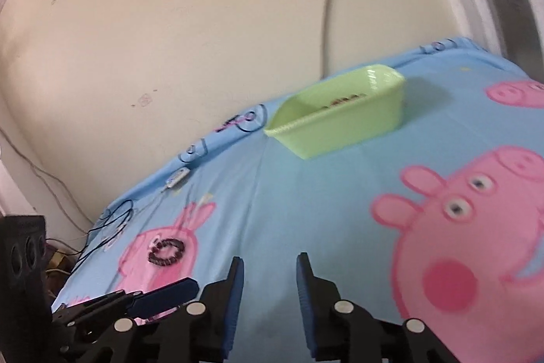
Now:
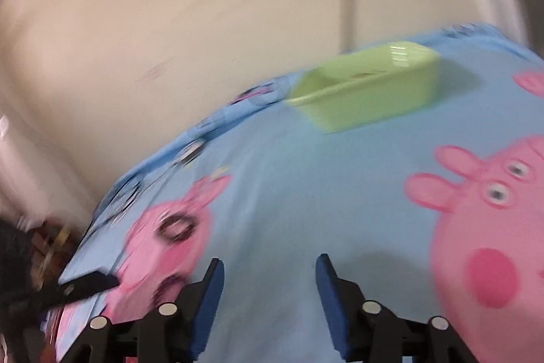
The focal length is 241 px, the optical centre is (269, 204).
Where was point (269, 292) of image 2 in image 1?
[250, 308]
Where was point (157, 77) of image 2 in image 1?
[145, 106]
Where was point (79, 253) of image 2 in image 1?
[74, 276]
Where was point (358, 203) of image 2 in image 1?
[328, 226]
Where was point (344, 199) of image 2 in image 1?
[316, 222]
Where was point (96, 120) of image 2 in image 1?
[87, 147]
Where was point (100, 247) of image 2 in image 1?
[95, 270]
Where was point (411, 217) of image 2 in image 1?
[375, 236]
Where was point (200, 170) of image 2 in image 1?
[187, 197]
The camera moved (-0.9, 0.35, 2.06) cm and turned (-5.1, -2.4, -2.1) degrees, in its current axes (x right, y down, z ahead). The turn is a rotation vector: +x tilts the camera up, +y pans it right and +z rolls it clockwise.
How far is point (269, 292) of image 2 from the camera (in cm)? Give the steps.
In image 1: (250, 308)
Lens distortion: too large to triangulate
Depth by eye: about 14.4 cm
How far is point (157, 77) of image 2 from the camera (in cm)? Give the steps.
In image 1: (145, 106)
Lens distortion: too large to triangulate
Depth by eye: about 45.1 cm
